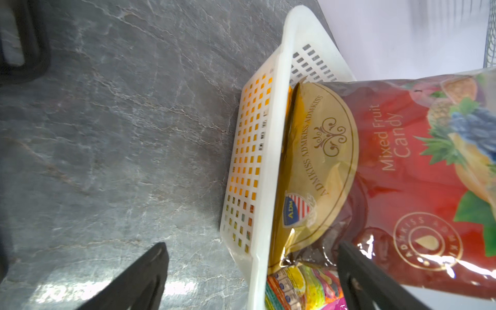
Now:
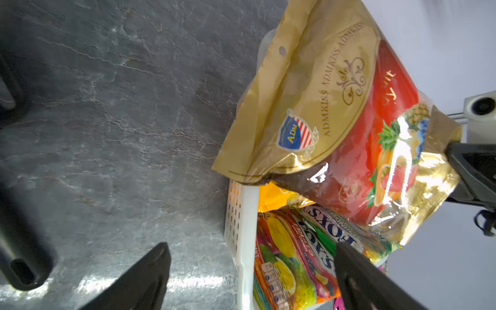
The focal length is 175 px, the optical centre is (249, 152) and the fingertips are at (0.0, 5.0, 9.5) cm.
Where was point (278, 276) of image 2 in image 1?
[287, 273]
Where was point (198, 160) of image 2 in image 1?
[197, 143]
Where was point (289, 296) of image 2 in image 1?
[300, 296]
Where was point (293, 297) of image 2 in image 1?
[304, 297]
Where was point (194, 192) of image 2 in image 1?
[190, 179]
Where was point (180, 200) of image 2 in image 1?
[174, 187]
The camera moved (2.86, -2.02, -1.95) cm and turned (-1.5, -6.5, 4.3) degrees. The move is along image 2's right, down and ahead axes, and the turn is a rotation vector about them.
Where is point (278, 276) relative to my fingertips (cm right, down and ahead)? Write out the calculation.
Match in image 1: (287, 273)
Lens distortion: small
With the camera's turn undone = (287, 273) rotated by (1.5, 6.5, -4.3) degrees = (317, 266)
Parallax in x = 317 − 278 = 39 px
Pixels from centre = 317 − 249 = 68 px
Depth = (focal length × move right − pixels from centre × move ahead) / parallax = (175 × 2.86 − 68 × (-1.95)) / 39 = (500.5 − (-132.6)) / 39 = 633.1 / 39 = 16.2 cm
Right of the camera ≈ 2.7 cm
Down from the camera ≈ 10.8 cm
From the fingertips = (right, down, depth) − fingertips = (2.7, 10.8, 16.2) − (0.0, 5.0, 9.5) = (2.7, 5.8, 6.7) cm
Between the fingers? no
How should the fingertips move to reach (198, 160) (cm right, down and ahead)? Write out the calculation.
Match in image 1: (197, 143)
Lens distortion: small
With the camera's turn undone = (197, 143) rotated by (1.5, 6.5, -4.3) degrees = (217, 142)
Parallax in x = 217 − 198 = 19 px
Pixels from centre = 217 − 249 = -32 px
Depth = (focal length × move right − pixels from centre × move ahead) / parallax = (175 × 2.86 − (-32) × (-1.95)) / 19 = (500.5 − 62.4) / 19 = 438.1 / 19 = 23.1 cm
Right of the camera ≈ -6.8 cm
Down from the camera ≈ 0.9 cm
From the fingertips = (right, down, depth) − fingertips = (-6.8, 0.9, 23.1) − (0.0, 5.0, 9.5) = (-6.8, -4.1, 13.6) cm
Between the fingers? no
